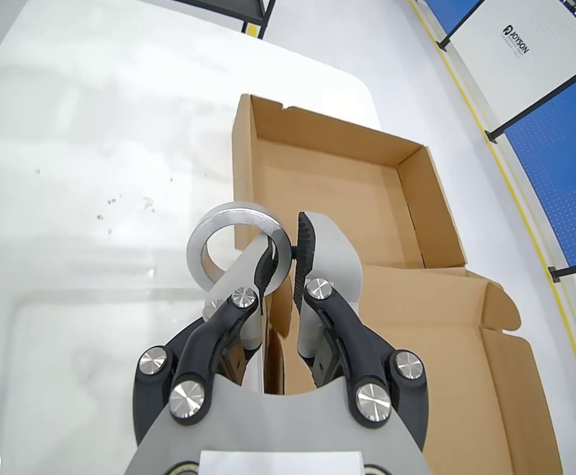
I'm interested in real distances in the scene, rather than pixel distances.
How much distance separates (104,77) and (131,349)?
12.89 inches

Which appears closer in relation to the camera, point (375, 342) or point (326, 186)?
point (375, 342)

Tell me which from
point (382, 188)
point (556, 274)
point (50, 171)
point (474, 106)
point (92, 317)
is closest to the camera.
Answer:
point (92, 317)

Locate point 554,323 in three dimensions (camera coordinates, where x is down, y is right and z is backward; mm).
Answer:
(612, 1858, -1667)

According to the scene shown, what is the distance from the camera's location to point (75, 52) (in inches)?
12.10

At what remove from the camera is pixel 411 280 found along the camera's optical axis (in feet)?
0.955

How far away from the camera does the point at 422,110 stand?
200.0 centimetres

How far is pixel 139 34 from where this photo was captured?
35.5 cm

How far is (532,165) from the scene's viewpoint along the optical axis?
2.126 meters

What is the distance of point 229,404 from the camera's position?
61 millimetres

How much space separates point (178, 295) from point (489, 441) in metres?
0.384

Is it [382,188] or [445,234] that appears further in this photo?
[382,188]

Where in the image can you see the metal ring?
[232,213]

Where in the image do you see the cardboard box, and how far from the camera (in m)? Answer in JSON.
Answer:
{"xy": [332, 193], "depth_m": 0.386}

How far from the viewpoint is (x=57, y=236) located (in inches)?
9.27

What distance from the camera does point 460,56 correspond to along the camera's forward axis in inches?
106.39

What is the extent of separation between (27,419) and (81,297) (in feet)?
0.318

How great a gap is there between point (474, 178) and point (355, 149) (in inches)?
79.59

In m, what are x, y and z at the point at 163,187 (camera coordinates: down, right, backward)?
(-0.054, -0.146, -0.291)

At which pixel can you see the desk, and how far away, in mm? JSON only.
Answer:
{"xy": [99, 113], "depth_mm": 292}
